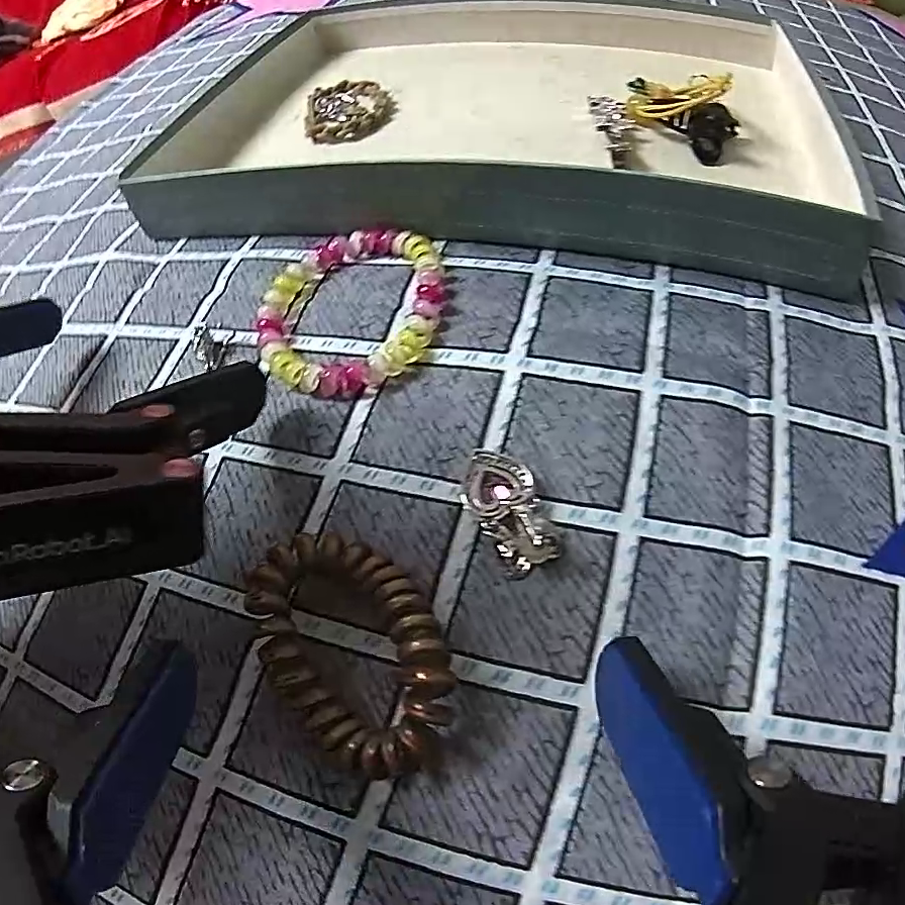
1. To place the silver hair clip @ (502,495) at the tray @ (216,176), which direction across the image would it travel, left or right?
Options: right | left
left
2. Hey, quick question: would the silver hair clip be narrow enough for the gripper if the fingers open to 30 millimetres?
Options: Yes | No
Yes
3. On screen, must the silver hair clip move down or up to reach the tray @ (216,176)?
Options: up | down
up
